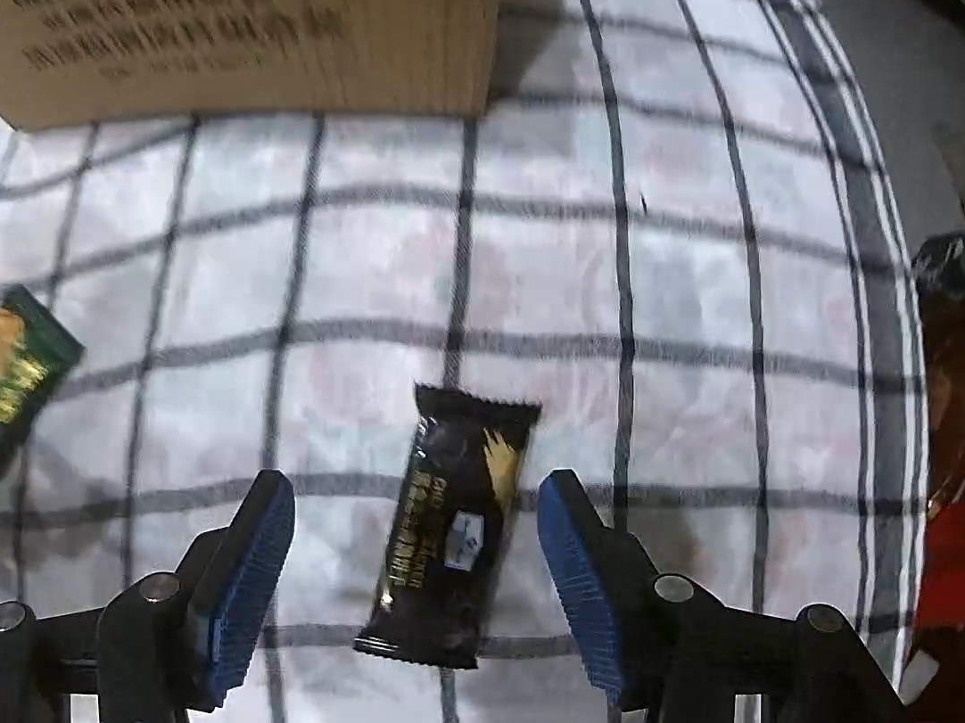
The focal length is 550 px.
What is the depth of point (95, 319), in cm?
19.4
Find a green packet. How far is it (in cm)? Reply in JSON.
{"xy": [23, 352], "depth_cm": 18.3}
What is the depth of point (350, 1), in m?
0.14
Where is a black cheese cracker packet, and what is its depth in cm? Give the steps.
Location: (459, 481)
Edge pixels: (394, 515), (502, 541)
Size in the image = √((502 - 394)² + (541 - 515)²) = 111 px
Physical size ≈ 3.5 cm
Depth = focal length × physical size / size in the image = 550 × 3.5 / 111 = 17.3 cm
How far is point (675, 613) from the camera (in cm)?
6.7
